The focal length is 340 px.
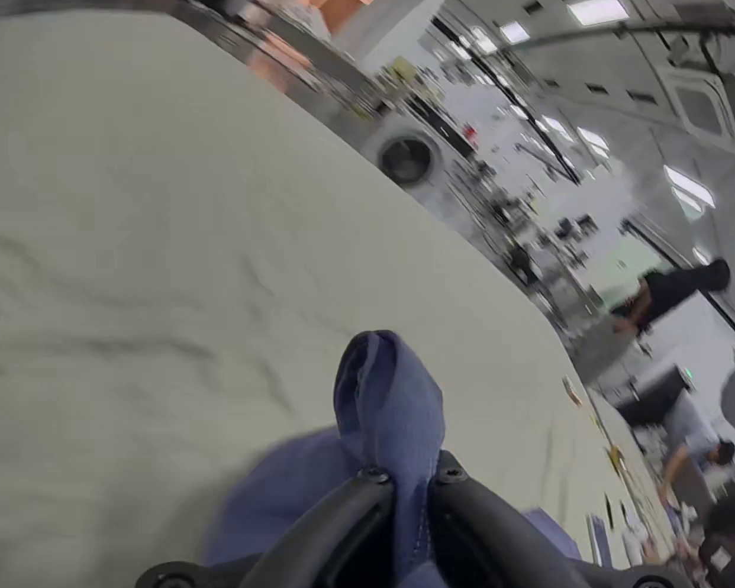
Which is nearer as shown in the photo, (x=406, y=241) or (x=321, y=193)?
(x=321, y=193)

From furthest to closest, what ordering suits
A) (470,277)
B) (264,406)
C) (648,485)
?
(648,485) > (470,277) > (264,406)

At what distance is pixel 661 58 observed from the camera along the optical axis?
12.132 ft

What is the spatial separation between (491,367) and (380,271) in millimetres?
289

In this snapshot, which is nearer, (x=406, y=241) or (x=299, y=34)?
(x=406, y=241)

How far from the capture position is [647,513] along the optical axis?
1.000m

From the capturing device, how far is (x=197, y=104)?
0.518 metres

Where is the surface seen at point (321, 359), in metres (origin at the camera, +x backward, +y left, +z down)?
(-0.349, 0.049, 0.069)

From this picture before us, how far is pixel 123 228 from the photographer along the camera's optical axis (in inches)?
10.89

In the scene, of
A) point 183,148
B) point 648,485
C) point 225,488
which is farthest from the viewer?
point 648,485

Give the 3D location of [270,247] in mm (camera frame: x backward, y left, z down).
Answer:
(-414, 122, -58)

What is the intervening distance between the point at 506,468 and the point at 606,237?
8.294 meters

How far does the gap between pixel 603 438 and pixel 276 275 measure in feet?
3.699

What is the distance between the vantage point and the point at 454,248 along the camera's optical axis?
3.292 feet

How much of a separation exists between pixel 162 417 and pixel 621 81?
10104mm

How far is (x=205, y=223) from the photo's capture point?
1.181 feet

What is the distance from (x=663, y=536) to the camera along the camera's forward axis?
0.956m

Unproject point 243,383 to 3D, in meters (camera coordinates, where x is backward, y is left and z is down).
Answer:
(-0.272, 0.107, 0.075)

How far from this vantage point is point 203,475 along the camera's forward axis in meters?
0.198

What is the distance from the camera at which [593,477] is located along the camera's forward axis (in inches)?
23.78

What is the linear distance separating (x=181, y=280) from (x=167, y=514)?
0.204 m

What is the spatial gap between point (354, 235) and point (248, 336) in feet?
1.097

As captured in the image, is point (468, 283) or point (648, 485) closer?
point (468, 283)
